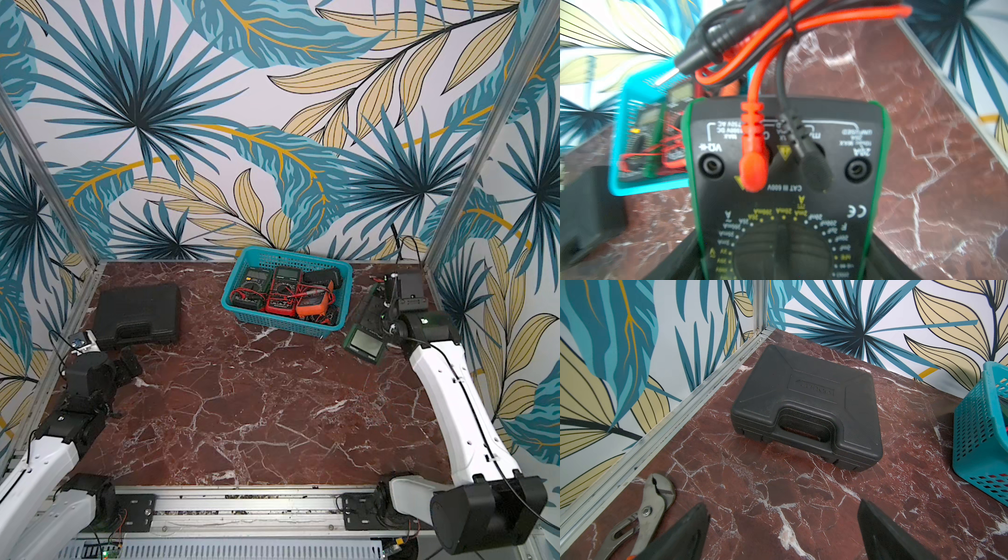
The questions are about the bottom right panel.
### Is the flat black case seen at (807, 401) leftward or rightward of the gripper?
Right for the flat black case seen at (807, 401).

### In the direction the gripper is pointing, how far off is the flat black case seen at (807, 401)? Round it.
Still 18cm.

